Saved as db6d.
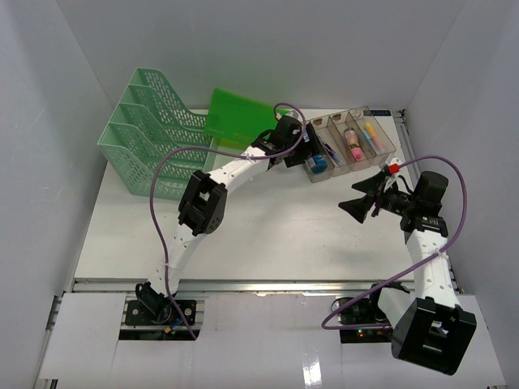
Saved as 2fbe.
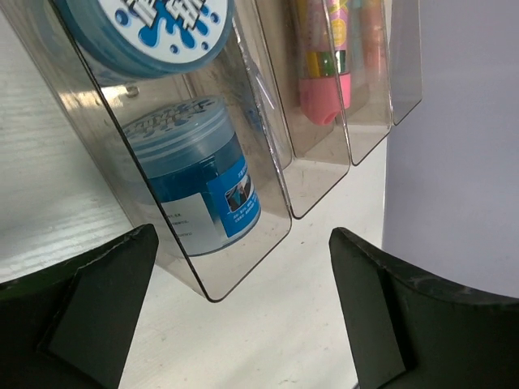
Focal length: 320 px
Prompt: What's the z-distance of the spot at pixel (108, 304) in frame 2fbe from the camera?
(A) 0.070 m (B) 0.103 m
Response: B

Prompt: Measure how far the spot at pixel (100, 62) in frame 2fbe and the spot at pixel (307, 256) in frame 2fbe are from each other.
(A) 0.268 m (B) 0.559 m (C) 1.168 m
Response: A

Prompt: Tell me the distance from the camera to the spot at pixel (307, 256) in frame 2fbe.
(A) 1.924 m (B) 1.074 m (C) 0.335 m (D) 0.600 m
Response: C

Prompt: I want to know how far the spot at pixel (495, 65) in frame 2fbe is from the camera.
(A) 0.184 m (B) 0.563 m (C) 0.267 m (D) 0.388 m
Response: D

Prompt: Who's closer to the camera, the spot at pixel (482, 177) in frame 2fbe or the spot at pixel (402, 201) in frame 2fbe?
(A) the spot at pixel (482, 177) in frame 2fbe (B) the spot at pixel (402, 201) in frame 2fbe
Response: A

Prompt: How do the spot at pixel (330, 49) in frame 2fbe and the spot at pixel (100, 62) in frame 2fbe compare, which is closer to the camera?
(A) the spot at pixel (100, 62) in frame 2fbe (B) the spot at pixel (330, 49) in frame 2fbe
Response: A

